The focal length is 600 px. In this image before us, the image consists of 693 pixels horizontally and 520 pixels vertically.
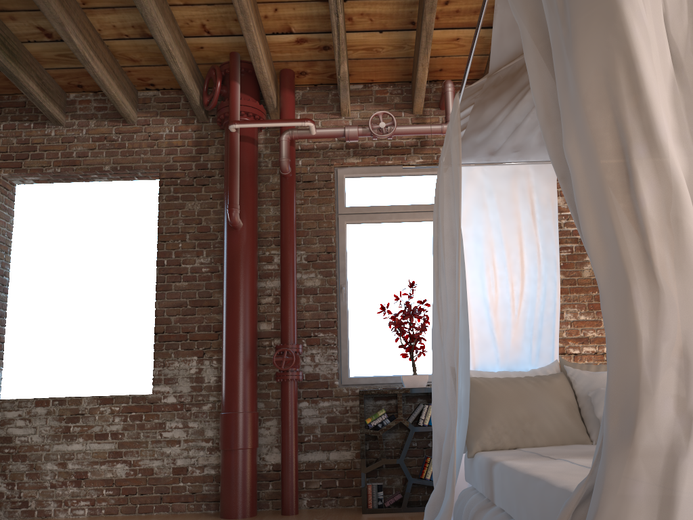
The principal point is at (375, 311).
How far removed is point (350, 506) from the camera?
440 centimetres

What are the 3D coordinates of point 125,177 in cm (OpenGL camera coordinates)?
(-210, 112, -498)

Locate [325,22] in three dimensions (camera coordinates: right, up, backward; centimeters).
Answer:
(-36, 204, -421)

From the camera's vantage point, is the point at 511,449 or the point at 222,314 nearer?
the point at 511,449

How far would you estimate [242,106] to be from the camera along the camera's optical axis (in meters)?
4.52

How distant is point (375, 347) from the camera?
4.68m

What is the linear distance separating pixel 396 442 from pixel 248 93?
2902 millimetres

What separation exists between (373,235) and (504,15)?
2.41m

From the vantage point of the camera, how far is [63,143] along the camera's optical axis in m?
4.87

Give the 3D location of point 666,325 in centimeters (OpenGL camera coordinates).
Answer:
(52, -2, -108)

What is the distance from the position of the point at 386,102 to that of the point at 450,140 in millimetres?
2261

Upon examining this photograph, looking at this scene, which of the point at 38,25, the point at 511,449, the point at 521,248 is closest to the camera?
the point at 511,449

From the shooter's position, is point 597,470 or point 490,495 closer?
point 597,470

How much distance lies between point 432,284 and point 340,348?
0.89m

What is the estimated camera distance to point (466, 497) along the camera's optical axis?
110 inches

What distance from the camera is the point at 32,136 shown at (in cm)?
488

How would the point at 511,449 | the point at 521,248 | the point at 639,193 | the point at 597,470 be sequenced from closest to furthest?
the point at 639,193, the point at 597,470, the point at 511,449, the point at 521,248

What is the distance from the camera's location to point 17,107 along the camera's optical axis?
492cm

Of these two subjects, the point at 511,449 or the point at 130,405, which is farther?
the point at 130,405

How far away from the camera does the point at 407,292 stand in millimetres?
4757

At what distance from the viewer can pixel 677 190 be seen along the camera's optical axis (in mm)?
1071

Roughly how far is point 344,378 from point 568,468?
112 inches

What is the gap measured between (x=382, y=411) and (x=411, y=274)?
1170 millimetres
